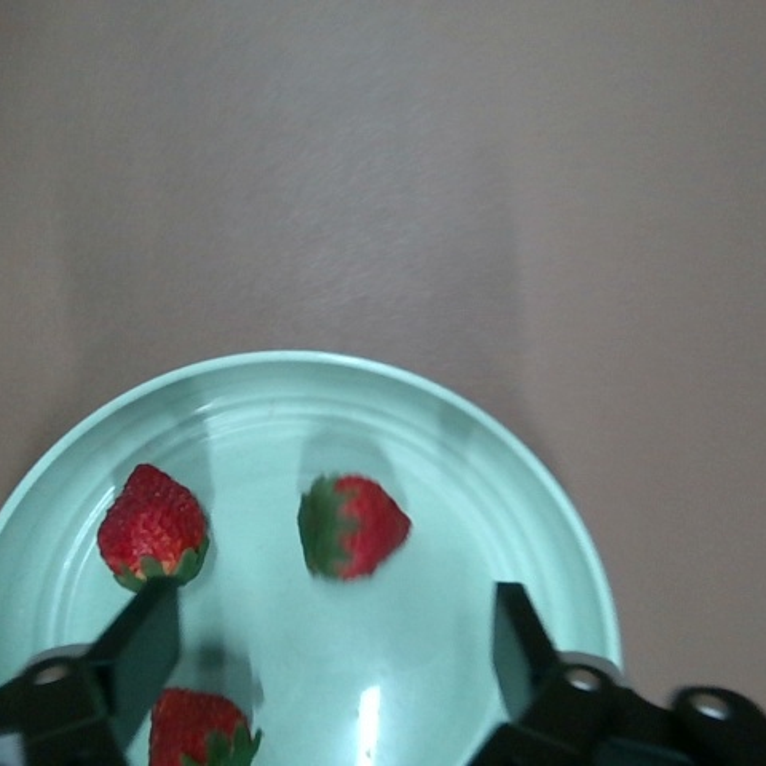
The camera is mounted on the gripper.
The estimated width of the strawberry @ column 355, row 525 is 3.1 centimeters.
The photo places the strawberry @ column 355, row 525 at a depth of 17.7 centimeters.
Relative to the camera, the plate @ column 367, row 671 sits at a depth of 20.6 centimeters.
